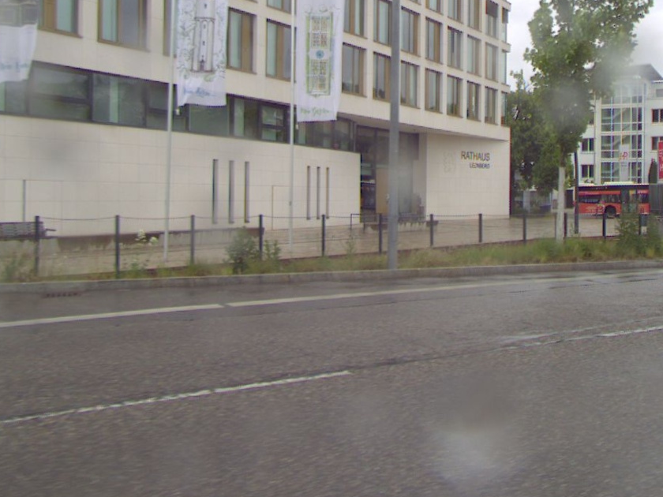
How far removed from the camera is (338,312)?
827 cm

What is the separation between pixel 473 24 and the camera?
5667 centimetres

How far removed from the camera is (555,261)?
13.4 m

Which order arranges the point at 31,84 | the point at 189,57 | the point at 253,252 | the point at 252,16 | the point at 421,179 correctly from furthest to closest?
the point at 421,179, the point at 252,16, the point at 31,84, the point at 189,57, the point at 253,252

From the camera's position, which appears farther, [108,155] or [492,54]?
[492,54]

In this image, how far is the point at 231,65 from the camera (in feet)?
116

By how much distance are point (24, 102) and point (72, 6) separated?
4016mm

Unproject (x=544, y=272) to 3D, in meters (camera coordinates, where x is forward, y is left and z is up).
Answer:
(11.80, -3.27, -0.35)

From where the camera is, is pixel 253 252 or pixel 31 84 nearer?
pixel 253 252

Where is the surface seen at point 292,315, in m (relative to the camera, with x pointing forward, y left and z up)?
(8.33, 0.40, -0.67)

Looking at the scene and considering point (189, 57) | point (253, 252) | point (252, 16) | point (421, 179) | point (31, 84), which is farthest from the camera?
point (421, 179)

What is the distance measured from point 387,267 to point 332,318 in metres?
4.58

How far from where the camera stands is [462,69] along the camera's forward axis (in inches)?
2180

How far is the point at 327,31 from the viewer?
73.3ft

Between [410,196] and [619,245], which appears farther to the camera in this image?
[410,196]

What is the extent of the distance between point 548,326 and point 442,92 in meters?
46.6

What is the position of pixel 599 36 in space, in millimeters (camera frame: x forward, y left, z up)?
(13671, -4898, 3710)

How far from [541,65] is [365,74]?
102 ft

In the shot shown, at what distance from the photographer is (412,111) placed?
49.5 metres

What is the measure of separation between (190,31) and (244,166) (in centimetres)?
1833

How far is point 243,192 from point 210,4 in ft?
61.5

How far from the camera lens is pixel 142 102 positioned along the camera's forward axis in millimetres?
31500

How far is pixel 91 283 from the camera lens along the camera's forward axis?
11189 mm
